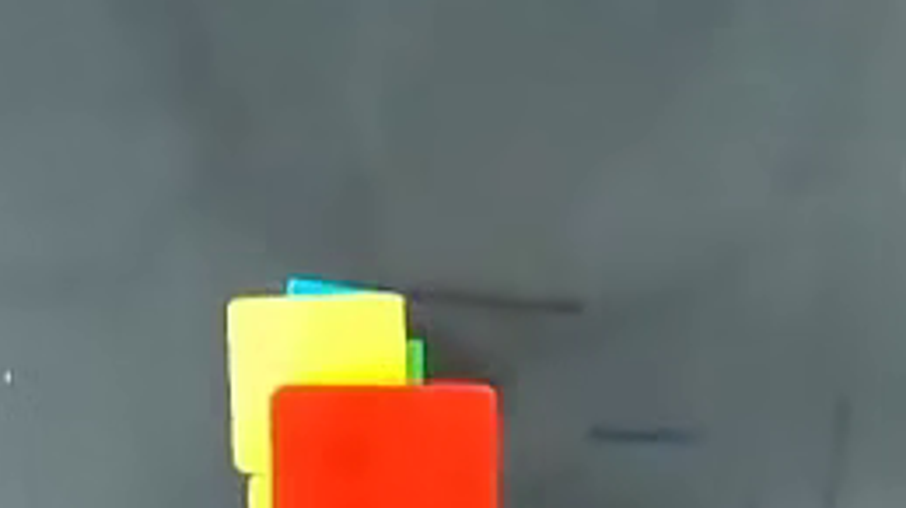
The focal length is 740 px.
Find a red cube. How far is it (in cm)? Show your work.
Position in the image: (383, 471)
Opposite edges: (274, 495), (498, 495)
Size in pixels = 498 - 274 = 224 px
Real size: about 2.9 cm
Distance = focal length * real size / size in pixels = 740 * 2.9 / 224 = 9.6 cm
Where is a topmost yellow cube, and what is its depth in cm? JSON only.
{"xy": [281, 338], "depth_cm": 12.6}
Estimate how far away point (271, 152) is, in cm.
21.5
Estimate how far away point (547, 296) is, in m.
0.21
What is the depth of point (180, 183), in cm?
21.4
